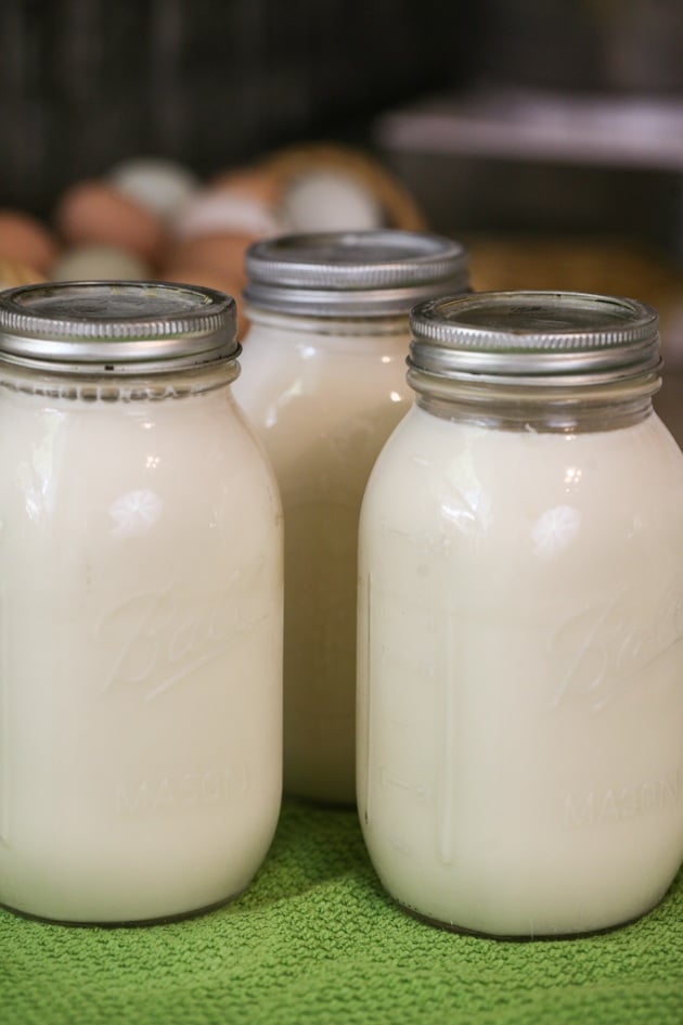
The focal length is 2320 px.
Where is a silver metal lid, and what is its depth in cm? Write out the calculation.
Pixel: (533, 337)
Edge pixels: (412, 333), (657, 340)
Apparent size = √((657 − 412)² + (340 − 333)²) = 245 px
Actual size ≈ 7.0 cm
Depth = focal length × actual size ÷ apparent size = 2320 × 7.0 ÷ 245 = 66.3 cm
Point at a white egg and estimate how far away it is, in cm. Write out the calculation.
Pixel: (224, 216)
Edge pixels: (176, 216), (276, 217)
Apparent size = √((276 − 176)² + (217 − 216)²) = 100 px
Actual size ≈ 4.6 cm
Depth = focal length × actual size ÷ apparent size = 2320 × 4.6 ÷ 100 = 106.7 cm
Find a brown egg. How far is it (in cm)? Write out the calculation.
Pixel: (108, 220)
Edge pixels: (60, 202), (163, 240)
Apparent size = √((163 − 60)² + (240 − 202)²) = 110 px
Actual size ≈ 5.0 cm
Depth = focal length × actual size ÷ apparent size = 2320 × 5.0 ÷ 110 = 105.5 cm
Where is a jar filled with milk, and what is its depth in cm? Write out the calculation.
Pixel: (331, 447)
Edge pixels: (309, 794), (344, 234)
Apparent size = √((344 − 309)² + (794 − 234)²) = 561 px
Actual size ≈ 18.2 cm
Depth = focal length × actual size ÷ apparent size = 2320 × 18.2 ÷ 561 = 75.3 cm
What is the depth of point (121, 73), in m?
1.263
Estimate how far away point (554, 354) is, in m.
0.651
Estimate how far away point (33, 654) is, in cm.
67.4
